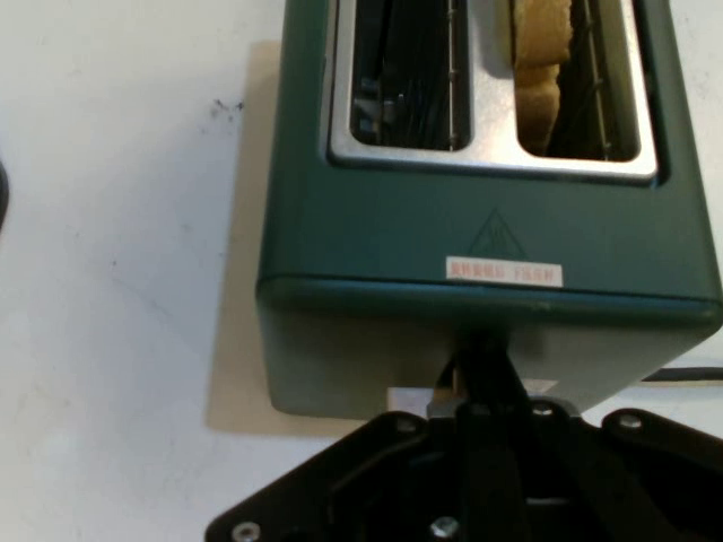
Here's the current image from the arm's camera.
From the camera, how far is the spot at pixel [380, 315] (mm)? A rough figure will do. 174
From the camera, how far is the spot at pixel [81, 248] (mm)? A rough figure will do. 336
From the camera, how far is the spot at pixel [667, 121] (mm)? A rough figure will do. 199
